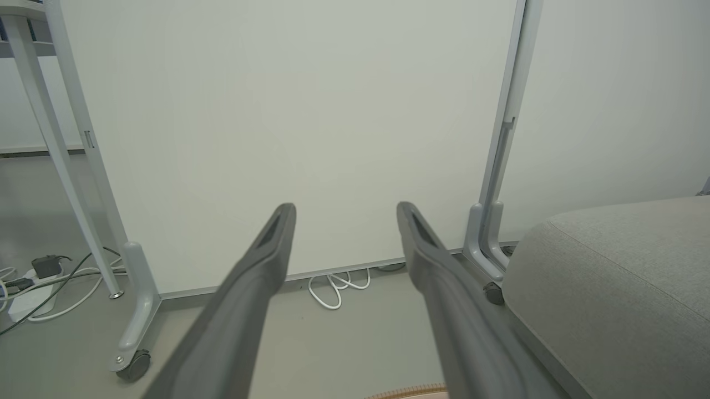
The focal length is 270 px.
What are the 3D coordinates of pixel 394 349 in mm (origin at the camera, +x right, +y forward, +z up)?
(96, 655, -388)

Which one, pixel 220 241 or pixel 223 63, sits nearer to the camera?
pixel 223 63

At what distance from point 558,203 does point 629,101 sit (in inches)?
15.17

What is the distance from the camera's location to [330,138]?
666mm

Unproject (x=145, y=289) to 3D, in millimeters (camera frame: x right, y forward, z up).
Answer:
(-544, 681, -255)

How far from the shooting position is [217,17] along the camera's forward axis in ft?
1.71

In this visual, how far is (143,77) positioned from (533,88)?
3.113 feet

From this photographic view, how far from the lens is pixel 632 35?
2.416 ft

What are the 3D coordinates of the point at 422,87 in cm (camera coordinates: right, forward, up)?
(16.8, 67.3, 25.8)

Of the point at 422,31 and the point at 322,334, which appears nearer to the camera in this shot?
the point at 422,31

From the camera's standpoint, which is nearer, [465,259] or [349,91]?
[349,91]

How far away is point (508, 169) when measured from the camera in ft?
2.74

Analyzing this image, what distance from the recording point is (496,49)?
2.230 feet

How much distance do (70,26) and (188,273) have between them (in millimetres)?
588

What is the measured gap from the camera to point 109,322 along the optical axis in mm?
717

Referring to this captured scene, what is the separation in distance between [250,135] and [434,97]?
45.9cm

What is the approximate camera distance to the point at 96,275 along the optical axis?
0.89 m

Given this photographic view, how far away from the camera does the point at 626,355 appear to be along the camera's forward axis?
379 mm

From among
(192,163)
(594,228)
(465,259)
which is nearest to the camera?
(594,228)

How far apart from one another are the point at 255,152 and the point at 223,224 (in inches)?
8.17

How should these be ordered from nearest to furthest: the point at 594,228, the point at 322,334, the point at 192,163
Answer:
1. the point at 594,228
2. the point at 192,163
3. the point at 322,334

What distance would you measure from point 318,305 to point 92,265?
0.84 meters

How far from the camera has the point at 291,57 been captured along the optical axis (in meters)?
0.58
